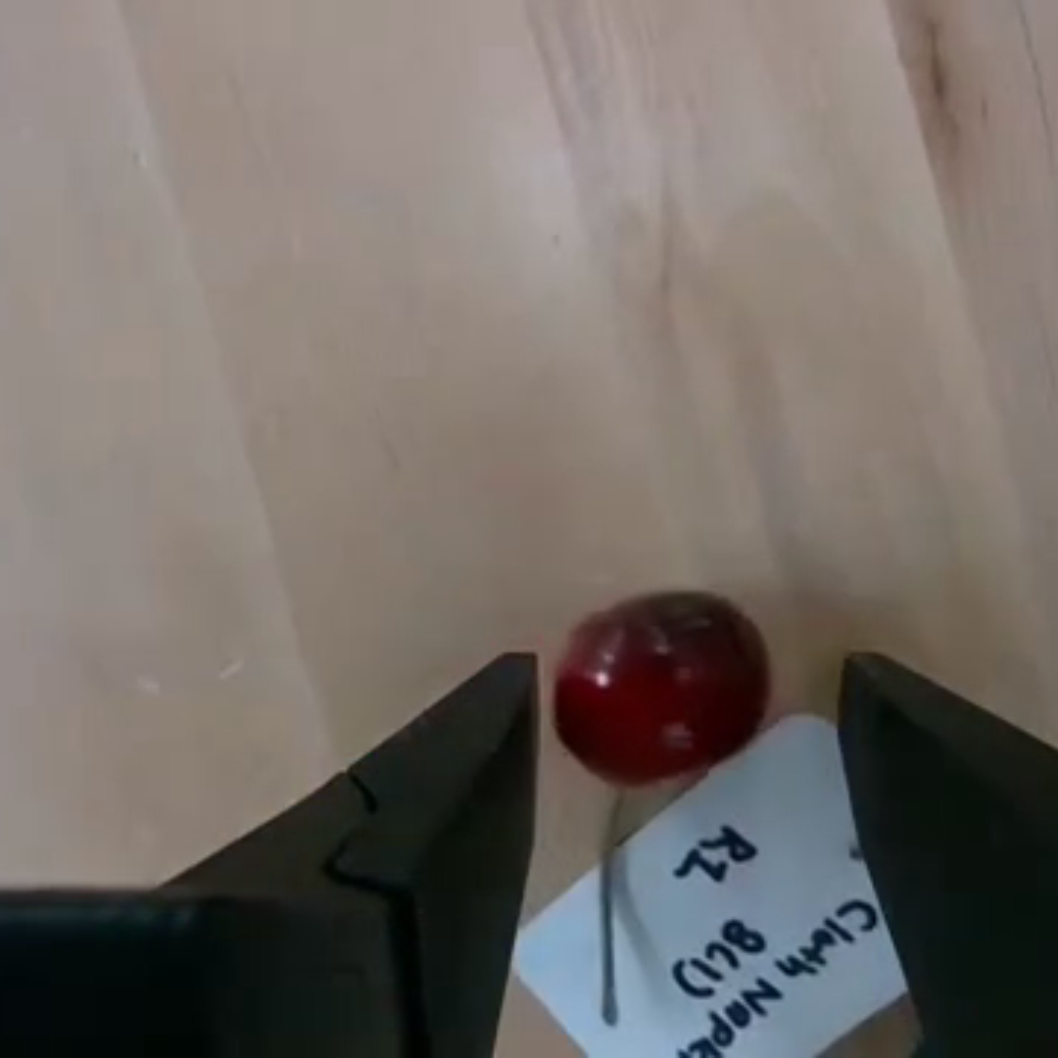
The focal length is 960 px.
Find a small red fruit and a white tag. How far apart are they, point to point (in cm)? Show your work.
Small red fruit: at (662, 680), depth ~ 9.9 cm
White tag: at (753, 953), depth ~ 11.8 cm
Gap across the image ~ 3.9 cm
Depth gap = 11.8 - 9.9 = 1.9 cm
Distance = sqrt(gap across the image**2 + depth gap**2) = sqrt(3.9**2 + 1.9**2) = 4.3 cm
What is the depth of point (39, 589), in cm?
11.3
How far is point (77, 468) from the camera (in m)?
0.113
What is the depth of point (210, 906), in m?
0.036
